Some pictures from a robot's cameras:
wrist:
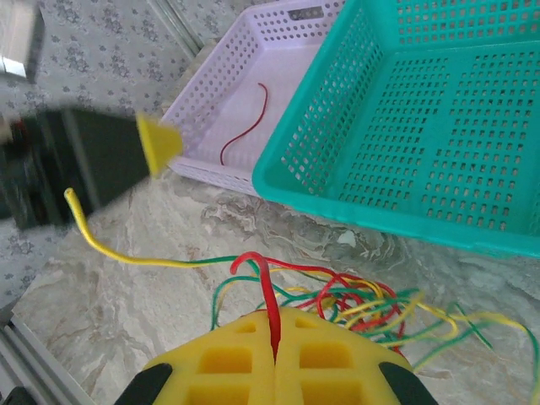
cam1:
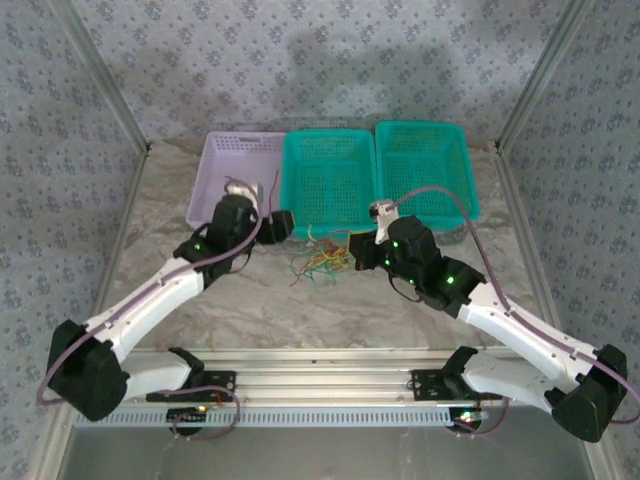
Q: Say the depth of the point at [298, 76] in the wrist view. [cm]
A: About 56 cm
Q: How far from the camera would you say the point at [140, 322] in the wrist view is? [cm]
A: About 43 cm
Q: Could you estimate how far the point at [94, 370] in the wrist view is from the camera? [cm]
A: About 42 cm
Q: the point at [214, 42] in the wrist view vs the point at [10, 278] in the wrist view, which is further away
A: The point at [214, 42] in the wrist view
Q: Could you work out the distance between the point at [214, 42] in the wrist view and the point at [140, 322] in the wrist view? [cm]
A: About 64 cm
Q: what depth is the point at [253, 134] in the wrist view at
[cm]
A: About 53 cm
